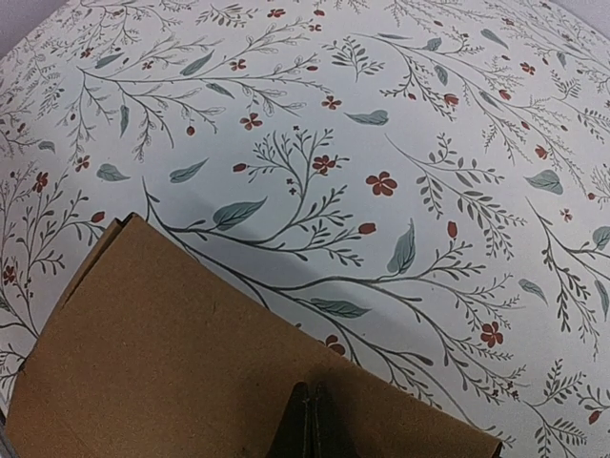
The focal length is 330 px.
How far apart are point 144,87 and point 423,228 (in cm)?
23.3

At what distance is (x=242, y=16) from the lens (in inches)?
9.98

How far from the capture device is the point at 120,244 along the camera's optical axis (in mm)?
116

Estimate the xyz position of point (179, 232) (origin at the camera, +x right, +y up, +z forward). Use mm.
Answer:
(-72, -3, 176)

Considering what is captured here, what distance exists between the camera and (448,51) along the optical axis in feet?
0.747

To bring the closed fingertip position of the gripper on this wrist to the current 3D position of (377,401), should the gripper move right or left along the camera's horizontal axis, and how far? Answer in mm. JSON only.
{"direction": "right", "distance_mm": 22}

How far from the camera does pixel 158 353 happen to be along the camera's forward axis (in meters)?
0.099

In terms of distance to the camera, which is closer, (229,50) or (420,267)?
(420,267)

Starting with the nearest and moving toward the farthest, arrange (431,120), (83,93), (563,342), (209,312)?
1. (209,312)
2. (563,342)
3. (431,120)
4. (83,93)

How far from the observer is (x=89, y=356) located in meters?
0.097

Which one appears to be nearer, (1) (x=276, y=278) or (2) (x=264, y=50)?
(1) (x=276, y=278)

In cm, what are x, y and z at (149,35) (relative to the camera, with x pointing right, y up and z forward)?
(-15.4, 18.7, 25.5)

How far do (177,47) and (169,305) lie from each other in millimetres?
240

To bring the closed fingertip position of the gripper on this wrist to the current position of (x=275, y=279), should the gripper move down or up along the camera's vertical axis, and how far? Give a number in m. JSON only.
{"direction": "up", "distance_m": 0.026}

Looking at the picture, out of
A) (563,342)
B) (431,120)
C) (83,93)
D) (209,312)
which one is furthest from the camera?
(83,93)

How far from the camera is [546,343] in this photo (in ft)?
0.467

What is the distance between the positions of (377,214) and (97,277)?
0.463 ft

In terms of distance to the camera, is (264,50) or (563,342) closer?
(563,342)

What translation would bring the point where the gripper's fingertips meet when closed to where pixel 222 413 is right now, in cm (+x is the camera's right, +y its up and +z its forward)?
(-2.9, -0.8, -0.1)

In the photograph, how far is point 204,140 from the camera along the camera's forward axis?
0.655 feet

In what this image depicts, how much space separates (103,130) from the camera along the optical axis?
0.691 feet

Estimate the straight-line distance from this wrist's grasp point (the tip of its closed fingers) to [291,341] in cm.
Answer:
1.9

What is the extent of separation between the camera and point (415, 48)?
8.99 inches

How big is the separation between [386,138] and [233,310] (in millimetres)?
142

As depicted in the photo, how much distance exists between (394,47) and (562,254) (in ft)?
0.649

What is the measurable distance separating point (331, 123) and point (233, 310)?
0.139m

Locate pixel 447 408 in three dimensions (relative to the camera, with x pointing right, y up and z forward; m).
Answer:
(0.071, -0.091, 0.135)
